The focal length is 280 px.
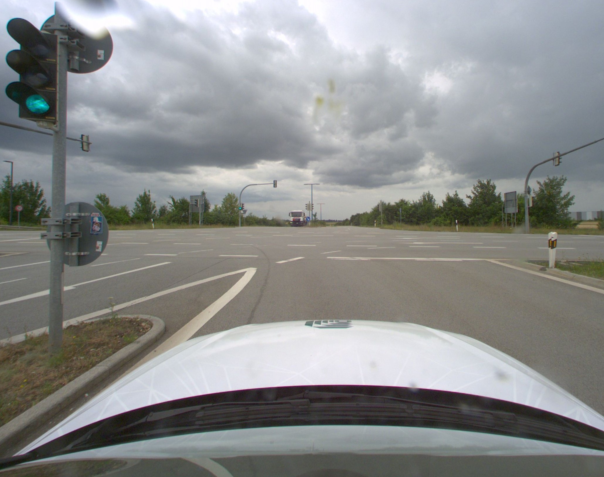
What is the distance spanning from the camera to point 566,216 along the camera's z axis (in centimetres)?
2902

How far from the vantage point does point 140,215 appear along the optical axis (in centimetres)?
3989

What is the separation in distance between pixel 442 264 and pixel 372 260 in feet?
7.02

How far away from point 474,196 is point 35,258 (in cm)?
4249

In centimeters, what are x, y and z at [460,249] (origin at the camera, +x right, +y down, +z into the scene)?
(690, 48, 1193)

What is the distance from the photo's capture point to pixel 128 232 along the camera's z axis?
1051 inches

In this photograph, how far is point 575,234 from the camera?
20.9 meters

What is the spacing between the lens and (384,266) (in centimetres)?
831

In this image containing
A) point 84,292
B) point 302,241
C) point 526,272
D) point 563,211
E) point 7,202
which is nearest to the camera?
point 84,292

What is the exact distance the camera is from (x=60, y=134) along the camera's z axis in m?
3.31

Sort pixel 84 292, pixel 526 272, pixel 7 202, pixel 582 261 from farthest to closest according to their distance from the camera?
pixel 7 202 → pixel 582 261 → pixel 526 272 → pixel 84 292

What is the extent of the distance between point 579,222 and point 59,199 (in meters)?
40.7

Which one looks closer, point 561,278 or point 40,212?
point 561,278

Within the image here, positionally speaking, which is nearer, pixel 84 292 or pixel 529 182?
pixel 84 292

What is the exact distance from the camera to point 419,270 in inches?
303

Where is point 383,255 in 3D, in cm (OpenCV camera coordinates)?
(306, 63, 1055)

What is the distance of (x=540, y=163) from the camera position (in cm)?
2103

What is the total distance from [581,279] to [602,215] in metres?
32.8

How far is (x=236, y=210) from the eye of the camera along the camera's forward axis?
153 ft

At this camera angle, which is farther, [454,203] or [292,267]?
[454,203]

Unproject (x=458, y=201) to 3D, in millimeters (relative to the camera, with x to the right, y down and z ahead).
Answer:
(22267, -5149, 38391)

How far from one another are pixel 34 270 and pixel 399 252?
1171 cm

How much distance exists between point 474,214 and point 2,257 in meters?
41.6
